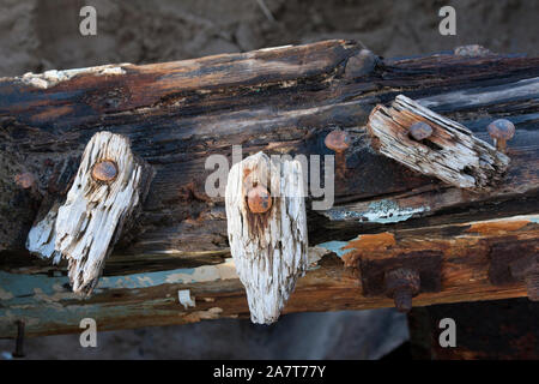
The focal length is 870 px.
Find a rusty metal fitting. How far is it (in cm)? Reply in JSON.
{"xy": [403, 287], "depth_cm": 114.9}
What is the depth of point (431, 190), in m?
1.076
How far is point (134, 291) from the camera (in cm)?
120.9
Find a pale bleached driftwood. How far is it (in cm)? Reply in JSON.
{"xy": [267, 233], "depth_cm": 100.0}
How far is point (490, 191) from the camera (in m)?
1.059
